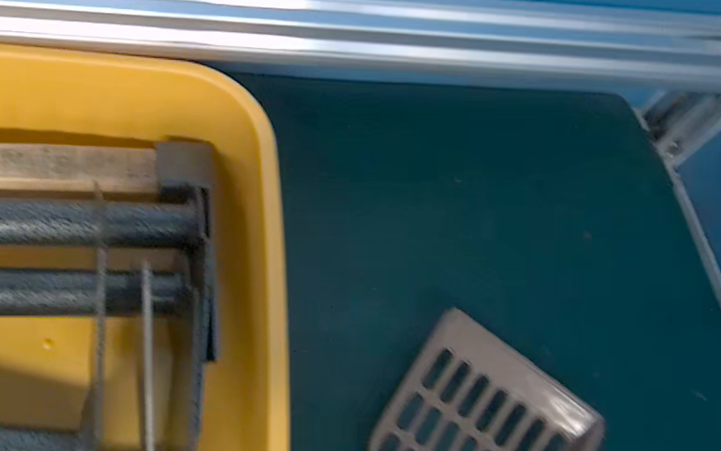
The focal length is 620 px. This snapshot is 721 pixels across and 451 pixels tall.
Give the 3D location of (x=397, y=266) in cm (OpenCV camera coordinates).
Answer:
(1.8, 2.3, 38.1)

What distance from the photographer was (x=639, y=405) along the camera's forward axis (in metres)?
0.380

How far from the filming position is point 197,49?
0.329 m

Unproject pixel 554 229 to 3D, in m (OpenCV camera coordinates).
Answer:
(0.116, 0.003, 0.427)

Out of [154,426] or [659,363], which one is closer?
[154,426]

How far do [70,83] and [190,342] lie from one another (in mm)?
147

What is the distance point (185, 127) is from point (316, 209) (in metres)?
0.098

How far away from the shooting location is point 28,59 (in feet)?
0.951

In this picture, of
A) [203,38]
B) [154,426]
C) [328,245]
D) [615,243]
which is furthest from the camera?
[615,243]

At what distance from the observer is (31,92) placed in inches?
11.86

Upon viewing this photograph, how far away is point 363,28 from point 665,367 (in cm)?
25.0

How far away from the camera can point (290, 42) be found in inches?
13.46

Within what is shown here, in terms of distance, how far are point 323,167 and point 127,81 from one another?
139 millimetres

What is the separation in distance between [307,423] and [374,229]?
124mm

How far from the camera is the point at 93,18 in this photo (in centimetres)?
30.8

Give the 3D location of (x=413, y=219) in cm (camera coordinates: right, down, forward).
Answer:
(2.8, -0.3, 40.1)

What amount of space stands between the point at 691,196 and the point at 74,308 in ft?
1.441

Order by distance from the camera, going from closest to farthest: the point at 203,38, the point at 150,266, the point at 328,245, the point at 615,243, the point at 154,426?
the point at 154,426
the point at 150,266
the point at 203,38
the point at 328,245
the point at 615,243

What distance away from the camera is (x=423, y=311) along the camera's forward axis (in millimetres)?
370

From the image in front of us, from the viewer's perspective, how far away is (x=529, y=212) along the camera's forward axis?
429 mm

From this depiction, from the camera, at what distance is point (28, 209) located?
0.265 metres

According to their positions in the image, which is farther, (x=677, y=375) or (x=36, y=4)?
(x=677, y=375)
